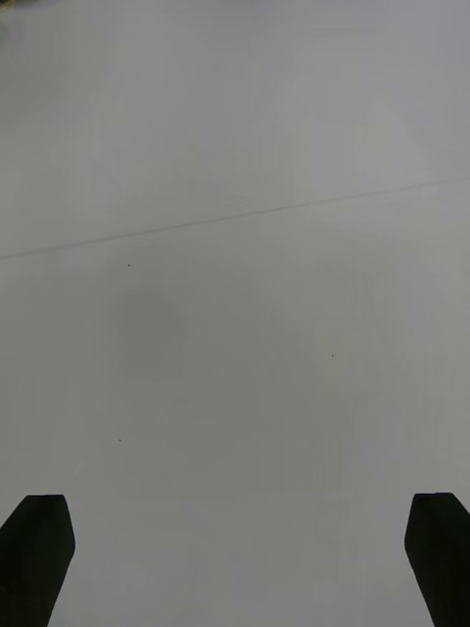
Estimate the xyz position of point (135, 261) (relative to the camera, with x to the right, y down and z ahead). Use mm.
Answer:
(-86, -49, 350)

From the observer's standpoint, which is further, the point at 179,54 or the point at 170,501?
the point at 179,54

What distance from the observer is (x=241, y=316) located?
328 mm

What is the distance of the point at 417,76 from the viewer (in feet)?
1.25

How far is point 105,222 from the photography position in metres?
0.36

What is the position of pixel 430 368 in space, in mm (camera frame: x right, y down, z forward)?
(159, 43, 304)

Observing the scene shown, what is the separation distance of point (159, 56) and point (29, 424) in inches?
15.58

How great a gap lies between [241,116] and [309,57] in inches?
4.00

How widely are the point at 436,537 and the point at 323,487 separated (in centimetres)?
21.6

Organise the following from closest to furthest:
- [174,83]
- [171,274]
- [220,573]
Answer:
[220,573], [171,274], [174,83]

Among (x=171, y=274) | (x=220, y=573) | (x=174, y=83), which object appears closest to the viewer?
(x=220, y=573)

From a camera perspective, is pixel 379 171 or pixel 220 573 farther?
pixel 379 171

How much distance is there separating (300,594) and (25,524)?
26.1cm

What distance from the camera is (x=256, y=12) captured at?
0.42 m

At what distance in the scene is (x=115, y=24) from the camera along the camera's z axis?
433mm

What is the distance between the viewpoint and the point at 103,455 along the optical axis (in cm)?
30.6

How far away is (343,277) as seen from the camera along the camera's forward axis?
330 mm

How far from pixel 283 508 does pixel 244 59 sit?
434 mm

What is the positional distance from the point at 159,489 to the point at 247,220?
238 mm

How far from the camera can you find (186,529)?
0.29 metres

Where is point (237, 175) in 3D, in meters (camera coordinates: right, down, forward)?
(0.007, -0.132, 0.366)

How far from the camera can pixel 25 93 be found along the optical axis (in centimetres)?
41.6

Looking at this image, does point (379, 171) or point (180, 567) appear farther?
point (379, 171)
